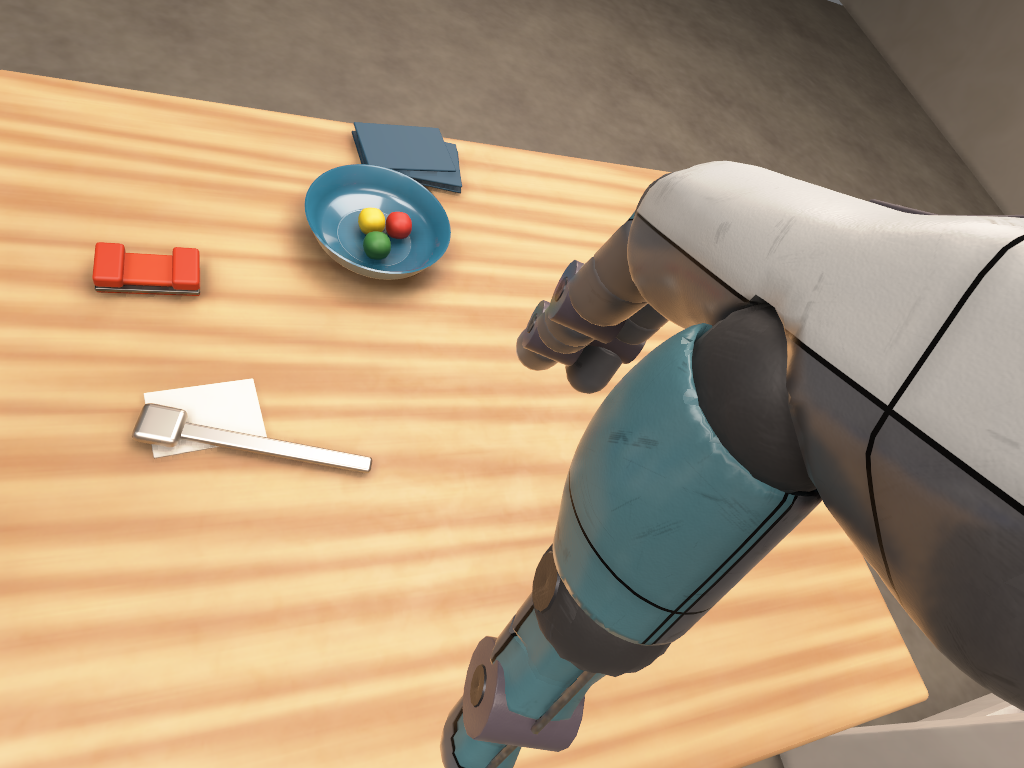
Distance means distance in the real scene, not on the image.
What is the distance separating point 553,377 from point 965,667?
736 mm

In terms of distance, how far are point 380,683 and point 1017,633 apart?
1.885 feet

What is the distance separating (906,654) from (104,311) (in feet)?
3.300

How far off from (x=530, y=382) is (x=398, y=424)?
0.183 m

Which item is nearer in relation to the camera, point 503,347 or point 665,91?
point 503,347

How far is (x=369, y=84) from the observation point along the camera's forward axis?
2158 mm

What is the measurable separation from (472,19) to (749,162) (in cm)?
136.1

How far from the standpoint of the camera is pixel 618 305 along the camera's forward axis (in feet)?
0.604

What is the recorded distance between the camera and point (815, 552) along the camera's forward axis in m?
0.816

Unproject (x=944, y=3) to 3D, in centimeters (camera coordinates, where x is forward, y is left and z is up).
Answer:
(389.7, -268.1, 235.9)

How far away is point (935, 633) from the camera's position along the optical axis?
7.4 centimetres

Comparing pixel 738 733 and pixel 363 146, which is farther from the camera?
pixel 363 146

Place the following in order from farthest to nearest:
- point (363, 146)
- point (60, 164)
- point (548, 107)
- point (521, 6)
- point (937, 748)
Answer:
point (521, 6) → point (548, 107) → point (937, 748) → point (363, 146) → point (60, 164)

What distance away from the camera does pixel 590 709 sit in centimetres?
61.1

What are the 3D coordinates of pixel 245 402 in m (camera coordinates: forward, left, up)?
(0.640, 0.271, -0.019)

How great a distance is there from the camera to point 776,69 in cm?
349.7

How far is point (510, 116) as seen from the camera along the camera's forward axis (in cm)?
236.1

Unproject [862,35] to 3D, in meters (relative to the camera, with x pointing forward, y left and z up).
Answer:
(4.339, -2.420, 2.406)

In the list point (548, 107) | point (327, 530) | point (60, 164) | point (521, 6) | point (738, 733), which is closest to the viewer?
point (327, 530)

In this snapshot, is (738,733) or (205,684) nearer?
(205,684)

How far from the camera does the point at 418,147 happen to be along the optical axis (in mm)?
907

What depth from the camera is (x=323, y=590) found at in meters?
0.579

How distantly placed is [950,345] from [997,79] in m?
4.846
